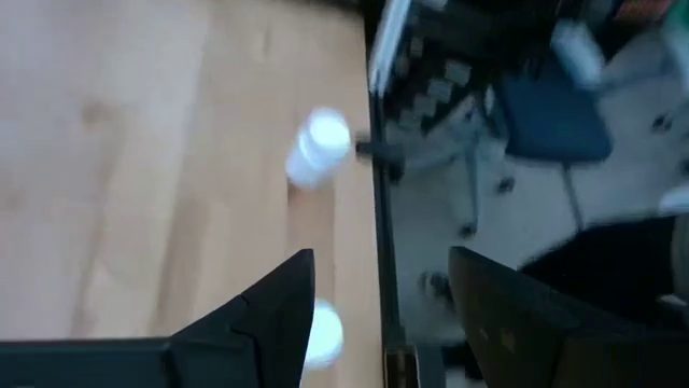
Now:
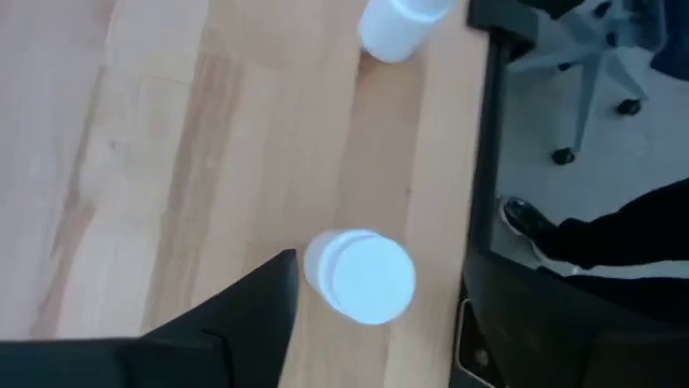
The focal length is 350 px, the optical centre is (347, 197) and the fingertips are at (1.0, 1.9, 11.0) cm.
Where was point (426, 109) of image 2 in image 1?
[338, 217]
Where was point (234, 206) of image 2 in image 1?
[207, 304]
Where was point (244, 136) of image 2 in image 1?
[211, 252]
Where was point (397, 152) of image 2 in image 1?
[321, 247]
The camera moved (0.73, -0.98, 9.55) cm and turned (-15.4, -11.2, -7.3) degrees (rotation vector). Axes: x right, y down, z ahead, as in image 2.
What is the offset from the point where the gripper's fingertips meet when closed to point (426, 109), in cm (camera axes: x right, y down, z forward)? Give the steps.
In image 1: (338, 217)
Lens distortion: small, but the shift is too small to rely on once the turn is undone
Estimated depth ≈ 23.8 cm
Right of the camera = (x - centre x) * depth / focal length = (426 - 347) * 23.8 / 350 = 5.4 cm
Down from the camera = (y - centre y) * depth / focal length = (109 - 197) * 23.8 / 350 = -6.0 cm
Offset = (right, down, depth) - fingertips = (5.4, -6.0, 23.8) - (1.0, 1.9, 11.0) = (4.4, -7.9, 12.8) cm
Between the fingers? no
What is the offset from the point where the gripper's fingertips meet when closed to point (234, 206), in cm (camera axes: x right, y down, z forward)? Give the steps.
In image 1: (207, 304)
Lens distortion: small
Corrected for the turn = (207, 304) rotated by (15.4, 11.2, 7.3) degrees = (280, 191)
Parallax in x = 280 - 234 = 46 px
Pixels from centre = 280 - 347 = -67 px
Depth = (focal length * move right - pixels from centre * move ahead) / parallax = (350 * 0.73 - (-67) * 9.55) / 46 = (255.5 - (-639.85)) / 46 = 895.35 / 46 = 19.5 cm
Right of the camera = (x - centre x) * depth / focal length = (234 - 347) * 19.5 / 350 = -6.3 cm
Down from the camera = (y - centre y) * depth / focal length = (206 - 197) * 19.5 / 350 = 0.5 cm
Offset = (right, down, depth) - fingertips = (-6.3, 0.5, 19.5) - (1.0, 1.9, 11.0) = (-7.3, -1.4, 8.5) cm
Between the fingers? no
